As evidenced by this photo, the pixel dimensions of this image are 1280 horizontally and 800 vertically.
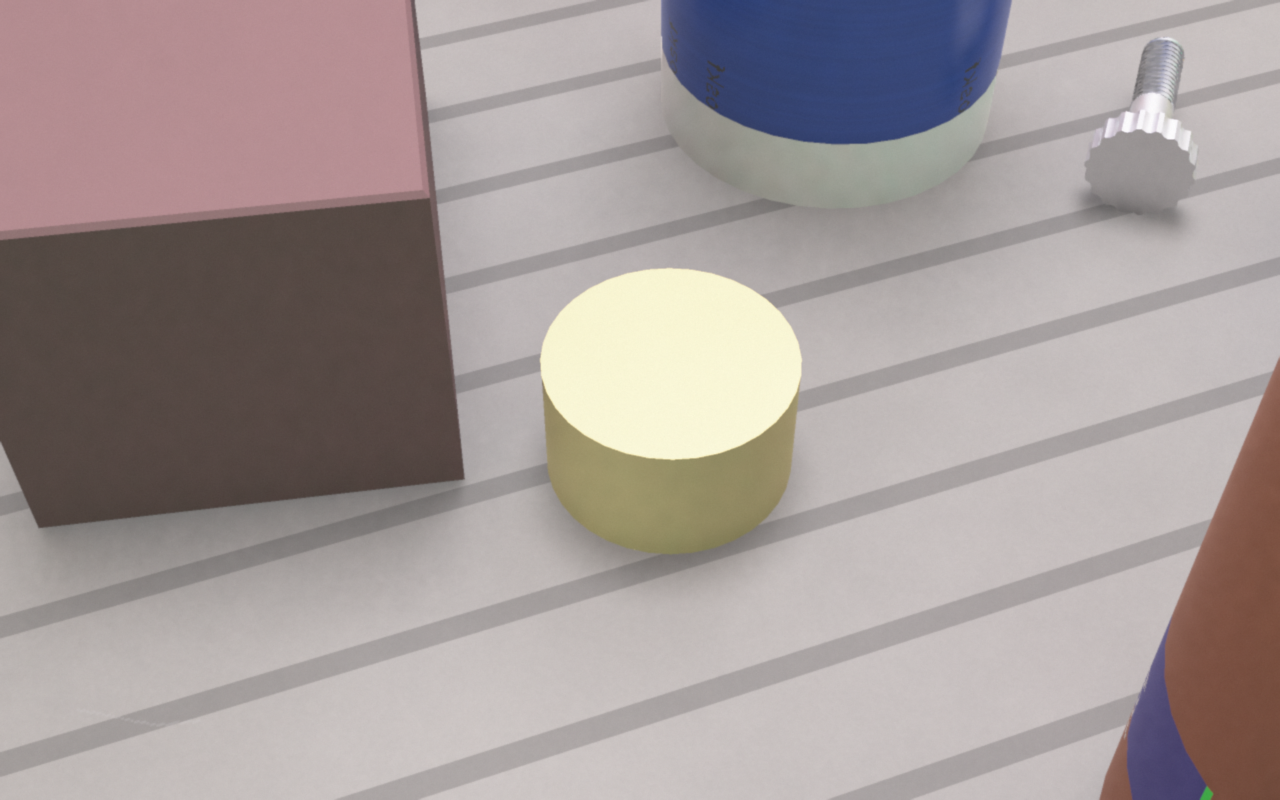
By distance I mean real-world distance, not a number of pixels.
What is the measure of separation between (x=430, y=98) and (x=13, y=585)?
0.13m

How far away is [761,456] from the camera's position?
0.799 feet

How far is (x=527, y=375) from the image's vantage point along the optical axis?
277 mm

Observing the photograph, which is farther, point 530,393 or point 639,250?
point 639,250

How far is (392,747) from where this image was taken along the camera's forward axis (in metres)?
0.23

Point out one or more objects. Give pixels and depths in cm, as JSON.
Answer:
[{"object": "bolt", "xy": [1146, 140], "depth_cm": 29.1}]

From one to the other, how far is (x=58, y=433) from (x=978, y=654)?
0.447ft

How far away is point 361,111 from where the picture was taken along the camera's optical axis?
22.9 centimetres

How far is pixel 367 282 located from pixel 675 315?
0.05 metres

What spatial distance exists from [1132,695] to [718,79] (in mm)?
127

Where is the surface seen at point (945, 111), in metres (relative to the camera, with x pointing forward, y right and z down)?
(0.295, 0.054, -0.051)

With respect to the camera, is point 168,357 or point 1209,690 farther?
point 168,357

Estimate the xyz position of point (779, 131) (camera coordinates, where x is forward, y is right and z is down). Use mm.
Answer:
(294, 25, -47)

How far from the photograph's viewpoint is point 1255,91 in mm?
327

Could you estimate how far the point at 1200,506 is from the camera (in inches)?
10.19

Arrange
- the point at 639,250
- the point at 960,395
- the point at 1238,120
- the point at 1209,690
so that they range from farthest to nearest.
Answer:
1. the point at 1238,120
2. the point at 639,250
3. the point at 960,395
4. the point at 1209,690

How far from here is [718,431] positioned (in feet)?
0.79

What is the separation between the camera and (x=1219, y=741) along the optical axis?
0.17 metres
